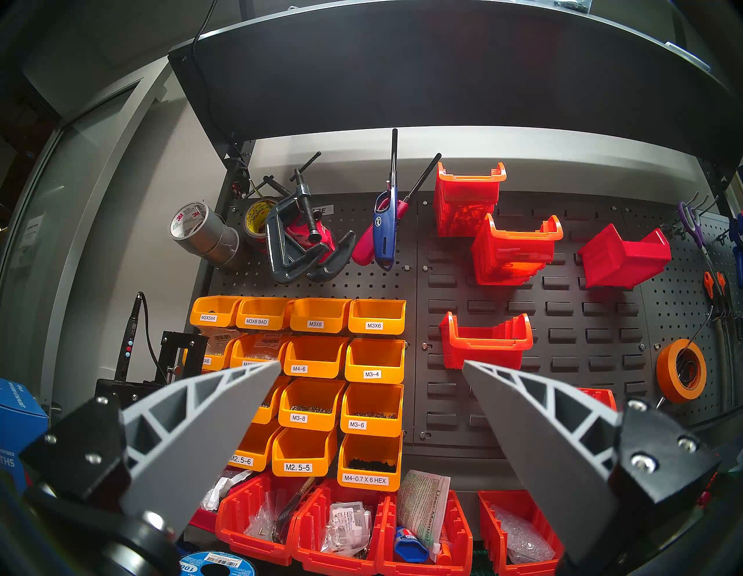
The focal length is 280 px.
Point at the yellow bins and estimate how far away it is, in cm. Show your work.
Position in the image: (313, 363)
Edge pixels: (313, 377), (316, 336)
Size in the image = sqrt((316 - 313)**2 + (377 - 336)**2) = 41 px
Actual size ~ 7.1 cm
Depth = focal length * actual size / size in the image = 280 * 7.1 / 41 = 48.5 cm
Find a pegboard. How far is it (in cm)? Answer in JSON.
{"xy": [562, 322], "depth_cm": 48.6}
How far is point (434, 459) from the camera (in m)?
0.451
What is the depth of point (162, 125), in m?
1.023
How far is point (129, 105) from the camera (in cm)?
86.0
